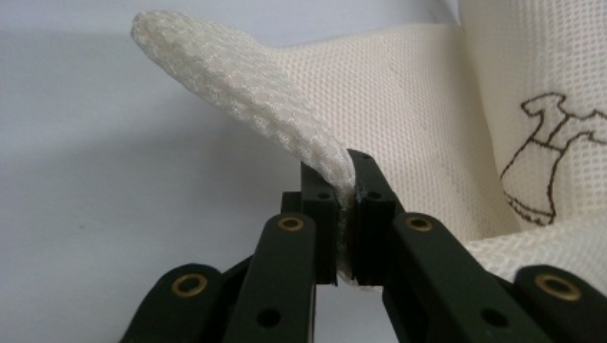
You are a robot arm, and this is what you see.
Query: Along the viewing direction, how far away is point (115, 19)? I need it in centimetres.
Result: 14.0
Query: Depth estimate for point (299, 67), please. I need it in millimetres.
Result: 184
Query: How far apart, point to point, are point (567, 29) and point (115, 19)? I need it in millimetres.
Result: 238
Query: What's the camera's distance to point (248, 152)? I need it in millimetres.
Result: 152
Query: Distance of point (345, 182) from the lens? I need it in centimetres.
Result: 9.4
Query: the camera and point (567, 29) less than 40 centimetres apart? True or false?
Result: true
